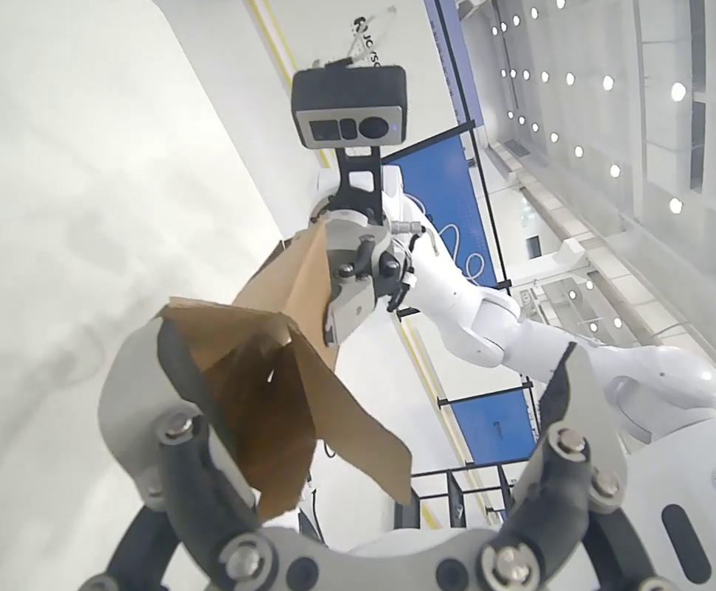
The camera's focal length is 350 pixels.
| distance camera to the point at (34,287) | 28 cm |
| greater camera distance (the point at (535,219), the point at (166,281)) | the point at (535,219) |
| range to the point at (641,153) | 444 cm |
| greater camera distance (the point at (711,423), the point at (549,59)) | the point at (549,59) |
